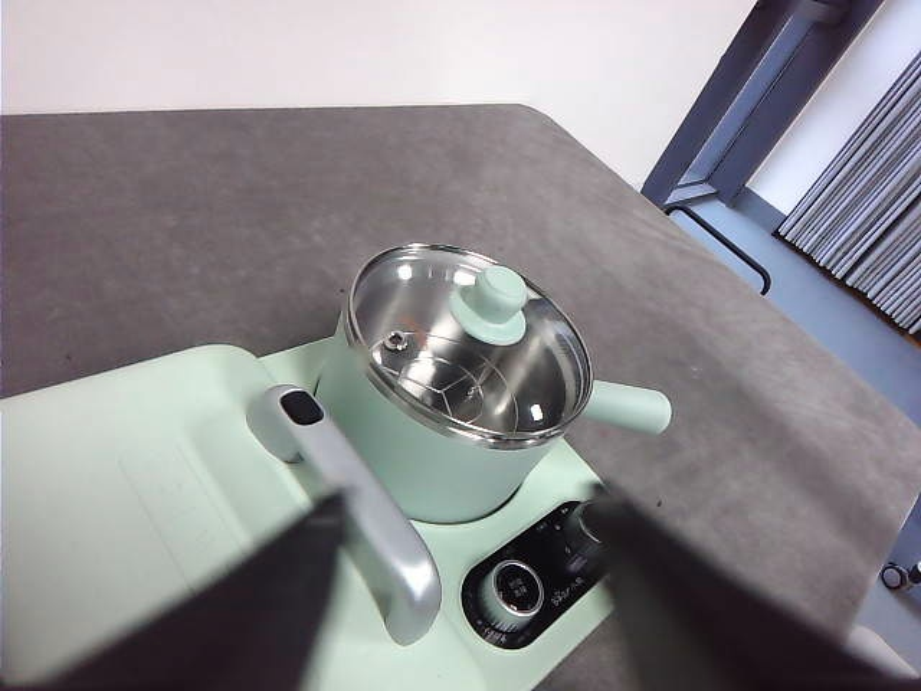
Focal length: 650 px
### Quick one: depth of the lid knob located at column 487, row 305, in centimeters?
36.6 centimeters

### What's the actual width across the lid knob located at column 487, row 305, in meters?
0.043 meters

